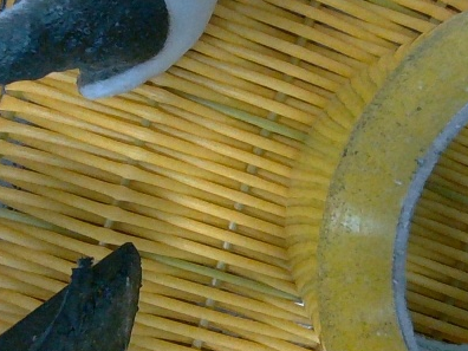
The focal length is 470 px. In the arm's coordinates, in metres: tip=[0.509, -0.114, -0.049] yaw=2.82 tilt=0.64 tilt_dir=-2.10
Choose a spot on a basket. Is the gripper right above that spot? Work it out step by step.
Basket: pixel (187, 167)
Going straight down, the gripper lands at: (338, 262)
Offset right in the picture ≈ -0.035 m
Offset up in the picture ≈ 0.022 m
Picture right, in the arm's axes = (cos(yaw), sin(yaw)) = (cos(2.82), sin(2.82)) = (-0.949, 0.316)
Picture up, in the arm's axes = (-sin(yaw), cos(yaw)) = (-0.316, -0.949)
Move = offset right × picture right + offset up × picture up = -0.035 × (-0.949, 0.316) + 0.022 × (-0.316, -0.949) = (0.026, -0.032) m
Target = tip + move = (0.509, -0.114) + (0.026, -0.032) = (0.535, -0.146) m
Distance to move = √(0.026² + (-0.032)²) = 0.041 m
Lined up (within 0.02 m)? 0.041 ≥ 0.02, so no
